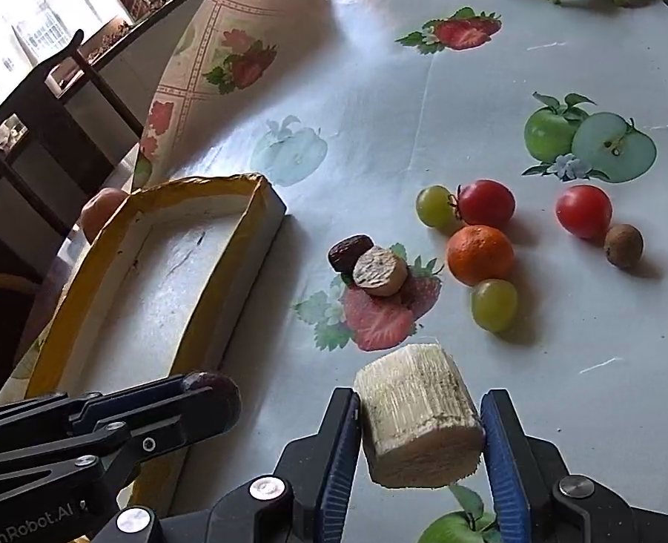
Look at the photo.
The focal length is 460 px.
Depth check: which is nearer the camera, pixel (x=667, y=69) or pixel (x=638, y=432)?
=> pixel (x=638, y=432)
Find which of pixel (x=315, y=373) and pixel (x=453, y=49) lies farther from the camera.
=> pixel (x=453, y=49)
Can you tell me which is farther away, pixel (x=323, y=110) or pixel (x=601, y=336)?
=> pixel (x=323, y=110)
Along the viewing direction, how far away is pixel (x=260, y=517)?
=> 2.9 inches
